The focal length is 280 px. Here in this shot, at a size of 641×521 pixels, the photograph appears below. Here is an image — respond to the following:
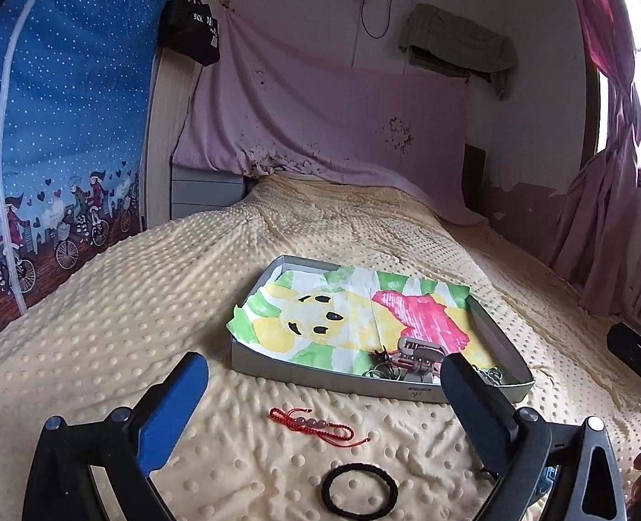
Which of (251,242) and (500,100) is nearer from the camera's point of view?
(251,242)

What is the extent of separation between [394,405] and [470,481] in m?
0.107

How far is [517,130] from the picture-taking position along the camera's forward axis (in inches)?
50.70

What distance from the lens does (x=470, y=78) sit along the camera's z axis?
1.439 metres

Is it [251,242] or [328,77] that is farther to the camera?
[328,77]

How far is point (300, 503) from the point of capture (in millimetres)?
142

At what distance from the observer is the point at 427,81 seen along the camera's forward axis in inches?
58.45

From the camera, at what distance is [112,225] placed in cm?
81.4

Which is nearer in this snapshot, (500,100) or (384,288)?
(384,288)

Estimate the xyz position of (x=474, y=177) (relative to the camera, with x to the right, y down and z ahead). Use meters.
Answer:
(1.032, -0.575, 1.638)

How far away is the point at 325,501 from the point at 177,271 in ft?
1.159

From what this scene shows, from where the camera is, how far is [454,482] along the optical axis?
15.6 centimetres

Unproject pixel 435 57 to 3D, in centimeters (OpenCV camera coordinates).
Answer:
(74.6, -135.1, 138.6)

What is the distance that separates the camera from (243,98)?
4.532ft

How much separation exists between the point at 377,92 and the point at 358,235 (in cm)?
126.6

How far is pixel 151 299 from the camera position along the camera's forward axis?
304 mm

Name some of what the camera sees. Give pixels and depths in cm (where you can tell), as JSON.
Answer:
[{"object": "bracelet", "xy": [313, 424]}, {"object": "crayon drawing", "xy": [356, 313], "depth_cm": 38.7}, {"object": "black hair band", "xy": [360, 492]}, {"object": "bedspread", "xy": [99, 331], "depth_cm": 23.1}]

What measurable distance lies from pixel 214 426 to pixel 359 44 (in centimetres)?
201.7
